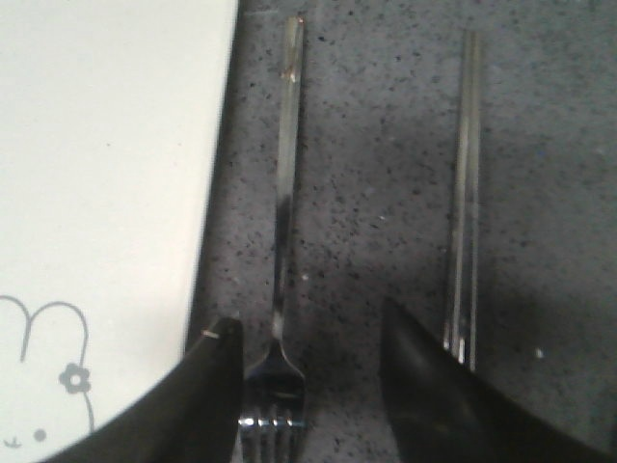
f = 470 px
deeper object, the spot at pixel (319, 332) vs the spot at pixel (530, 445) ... The spot at pixel (319, 332)
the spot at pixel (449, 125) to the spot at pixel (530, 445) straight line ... 0.156 m
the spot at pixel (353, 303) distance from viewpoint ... 0.189 m
